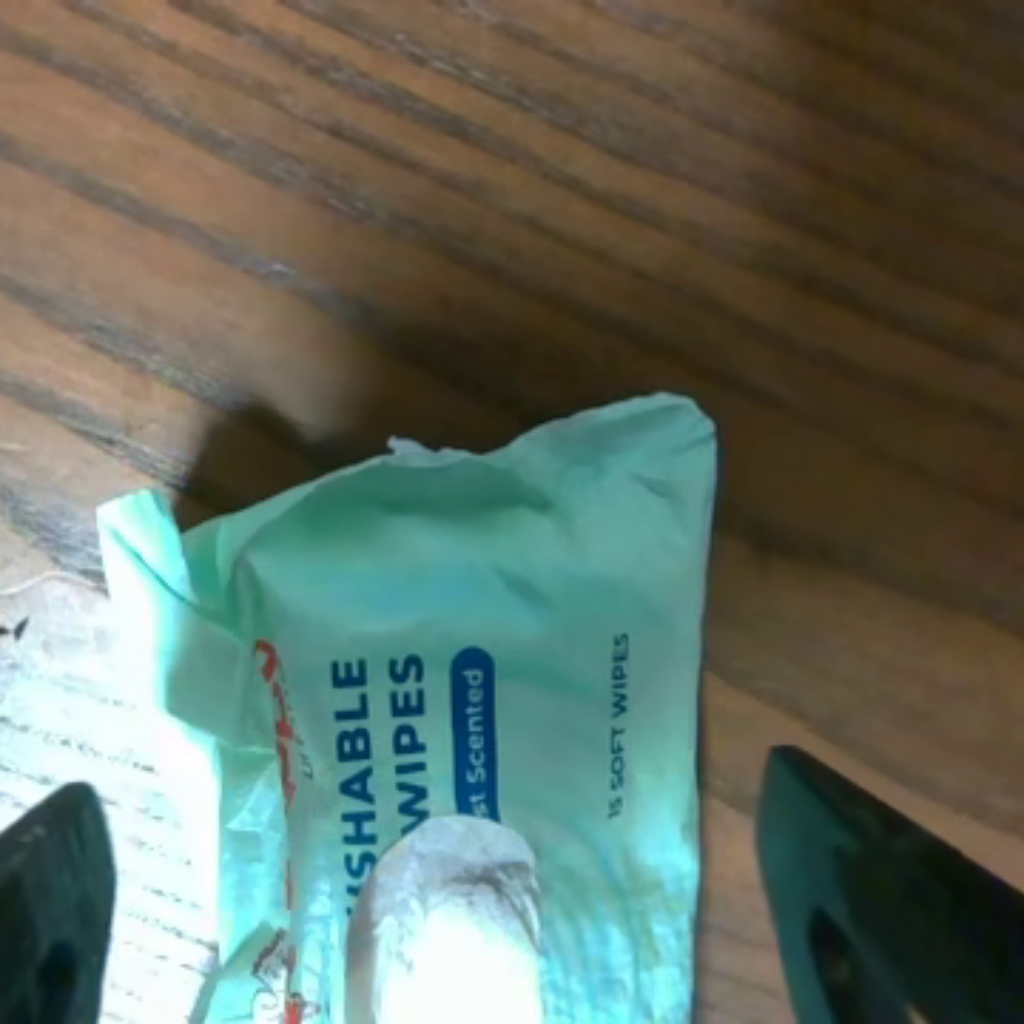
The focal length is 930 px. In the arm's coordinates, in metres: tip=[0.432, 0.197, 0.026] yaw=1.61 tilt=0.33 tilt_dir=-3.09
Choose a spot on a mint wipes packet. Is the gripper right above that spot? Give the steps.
Mint wipes packet: pixel (425, 621)
Spot straight below the gripper: (407, 738)
Error right in the picture ~ 0.003 m
Error up in the picture ~ 0.019 m
Picture right, in the arm's axes = (cos(yaw), sin(yaw)) = (cos(1.61), sin(1.61)) = (-0.039, 0.999)
Picture up, in the arm's axes = (-sin(yaw), cos(yaw)) = (-0.999, -0.039)
Move = error right * picture right + error up * picture up = 0.003 * (-0.039, 0.999) + 0.019 * (-0.999, -0.039) = (-0.019, 0.002) m
Target = tip + move = (0.432, 0.197) + (-0.019, 0.002) = (0.413, 0.199) m
Distance to move = sqrt((-0.019)**2 + 0.002**2) = 0.019 m
Lined up (within 0.02 m)? 0.019 < 0.02, so yes
